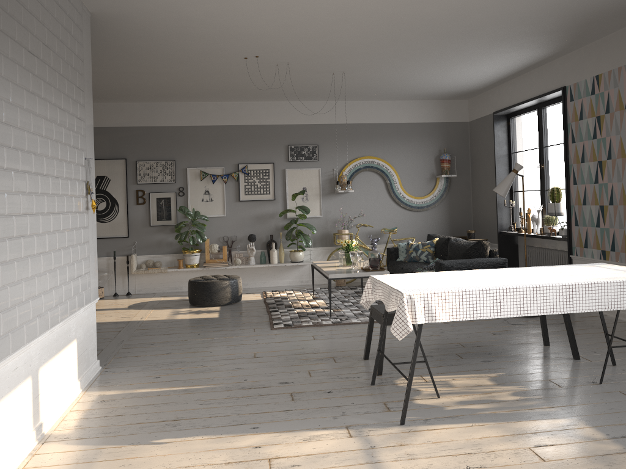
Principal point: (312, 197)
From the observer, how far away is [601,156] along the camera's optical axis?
232 inches

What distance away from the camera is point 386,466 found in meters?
2.70

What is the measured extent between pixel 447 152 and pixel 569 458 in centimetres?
686

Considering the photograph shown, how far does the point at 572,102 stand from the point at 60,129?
553cm

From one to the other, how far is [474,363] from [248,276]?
495cm

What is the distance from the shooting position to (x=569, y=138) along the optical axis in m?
6.46

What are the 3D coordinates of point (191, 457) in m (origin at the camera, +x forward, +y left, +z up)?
(2.87, 0.65, -1.38)

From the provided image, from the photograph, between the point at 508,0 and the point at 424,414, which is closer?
the point at 424,414

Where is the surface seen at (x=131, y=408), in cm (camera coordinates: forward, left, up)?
(359, 121, -141)

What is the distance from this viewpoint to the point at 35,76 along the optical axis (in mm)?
3251

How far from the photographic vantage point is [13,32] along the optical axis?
116 inches

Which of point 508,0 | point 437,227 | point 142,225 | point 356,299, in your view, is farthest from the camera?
point 437,227

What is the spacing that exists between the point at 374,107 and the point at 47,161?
6342 millimetres

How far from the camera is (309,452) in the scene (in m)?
2.88

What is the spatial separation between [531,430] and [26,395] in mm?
2842

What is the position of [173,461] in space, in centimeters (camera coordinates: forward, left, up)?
(282, 73, -138)

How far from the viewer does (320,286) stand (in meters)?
8.62

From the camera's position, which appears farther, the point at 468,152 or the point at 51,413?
the point at 468,152

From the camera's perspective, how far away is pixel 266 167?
874 centimetres

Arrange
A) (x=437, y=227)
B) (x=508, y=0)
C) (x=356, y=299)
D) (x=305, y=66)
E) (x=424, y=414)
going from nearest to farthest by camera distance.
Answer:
1. (x=424, y=414)
2. (x=508, y=0)
3. (x=305, y=66)
4. (x=356, y=299)
5. (x=437, y=227)

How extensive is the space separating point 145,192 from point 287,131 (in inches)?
95.9

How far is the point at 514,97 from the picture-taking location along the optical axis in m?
7.70

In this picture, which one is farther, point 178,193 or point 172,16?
point 178,193
